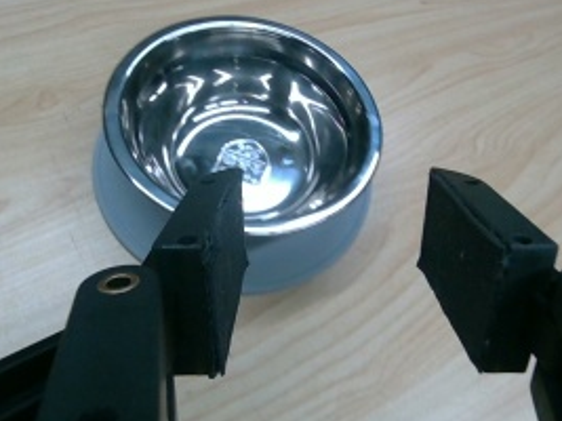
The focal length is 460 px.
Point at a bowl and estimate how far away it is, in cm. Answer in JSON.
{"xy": [232, 93], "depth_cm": 27.5}
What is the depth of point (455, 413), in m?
0.229
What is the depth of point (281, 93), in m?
0.276
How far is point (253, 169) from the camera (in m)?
0.267
